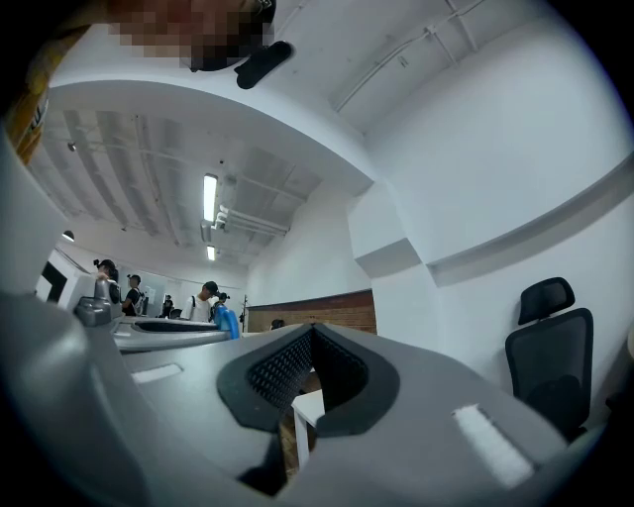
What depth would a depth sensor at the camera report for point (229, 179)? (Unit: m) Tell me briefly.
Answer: Depth: 1.74 m.
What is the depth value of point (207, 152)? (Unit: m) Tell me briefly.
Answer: 1.68 m, roughly.
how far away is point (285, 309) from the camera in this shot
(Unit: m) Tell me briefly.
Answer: Approximately 2.51 m.
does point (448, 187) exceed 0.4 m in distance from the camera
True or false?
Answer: true
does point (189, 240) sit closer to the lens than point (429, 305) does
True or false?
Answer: false
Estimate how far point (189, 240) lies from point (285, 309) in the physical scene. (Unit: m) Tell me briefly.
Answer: Around 4.03 m, point to point.
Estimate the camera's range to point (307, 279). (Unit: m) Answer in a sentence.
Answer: Point (307, 279) sits about 1.90 m away.
